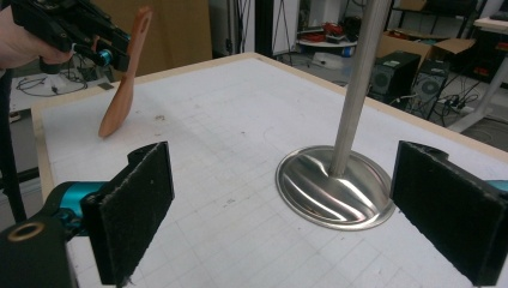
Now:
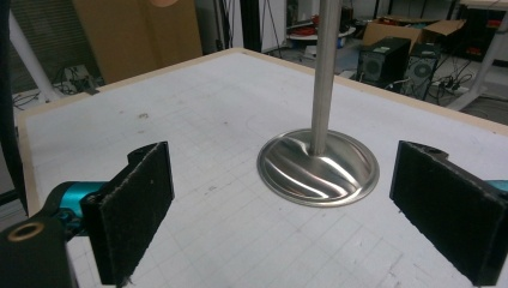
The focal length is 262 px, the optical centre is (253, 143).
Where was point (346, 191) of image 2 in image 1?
[364, 215]
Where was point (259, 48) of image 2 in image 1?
[270, 52]
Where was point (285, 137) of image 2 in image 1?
[303, 154]
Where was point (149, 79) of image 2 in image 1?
[164, 79]
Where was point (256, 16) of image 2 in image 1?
[270, 20]
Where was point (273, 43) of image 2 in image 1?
[283, 47]
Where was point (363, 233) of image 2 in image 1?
[382, 261]
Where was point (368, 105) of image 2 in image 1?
[384, 125]
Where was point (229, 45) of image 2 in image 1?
[241, 46]
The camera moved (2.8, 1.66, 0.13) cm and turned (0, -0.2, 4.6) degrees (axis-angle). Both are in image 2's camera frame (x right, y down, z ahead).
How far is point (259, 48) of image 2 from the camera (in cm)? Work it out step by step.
Match in image 1: (270, 52)
Lens distortion: small
Corrected for the turn = (270, 52) rotated by (0, 0.2, -4.6) degrees = (264, 51)
Disparity in x = 264 − 259 = 5 px, too small to triangulate
Estimated depth ≈ 152.3 cm
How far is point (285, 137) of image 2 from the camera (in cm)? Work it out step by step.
Match in image 1: (303, 154)
Lens distortion: small
Corrected for the turn = (303, 154) rotated by (0, 0.2, -4.6) degrees = (305, 150)
Disparity in x = 305 − 285 = 20 px
Pixels from centre = 305 − 253 = 52 px
Depth = (focal length × move right − pixels from centre × move ahead) ÷ disparity = (262 × 2.8 − 52 × 0.13) ÷ 20 = (733.6 − 6.76) ÷ 20 = 726.84 ÷ 20 = 36.3 cm
